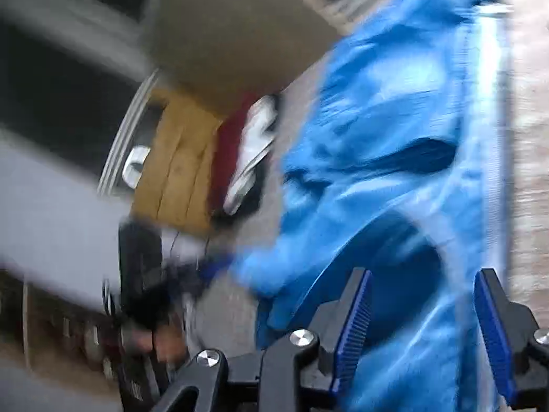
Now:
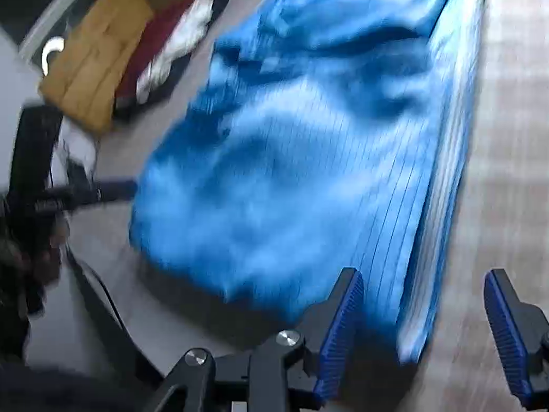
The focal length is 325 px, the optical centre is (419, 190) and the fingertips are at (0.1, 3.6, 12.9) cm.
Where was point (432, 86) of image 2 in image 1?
[470, 201]
